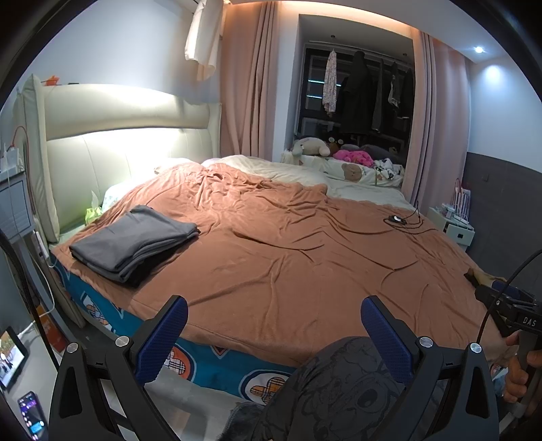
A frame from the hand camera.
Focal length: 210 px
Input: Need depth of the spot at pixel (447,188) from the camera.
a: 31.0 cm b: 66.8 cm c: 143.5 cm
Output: c
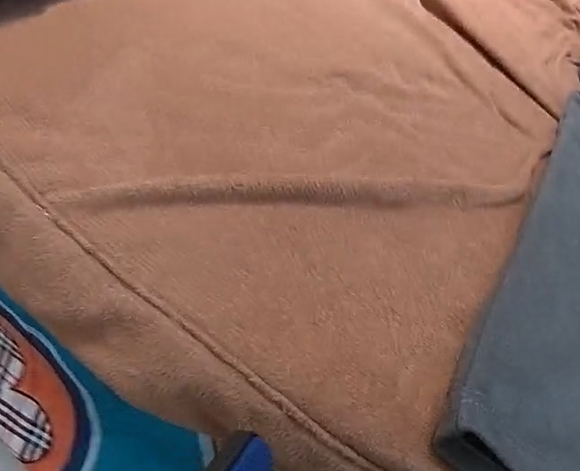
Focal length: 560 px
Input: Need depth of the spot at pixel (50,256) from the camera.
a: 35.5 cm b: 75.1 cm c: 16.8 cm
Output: c
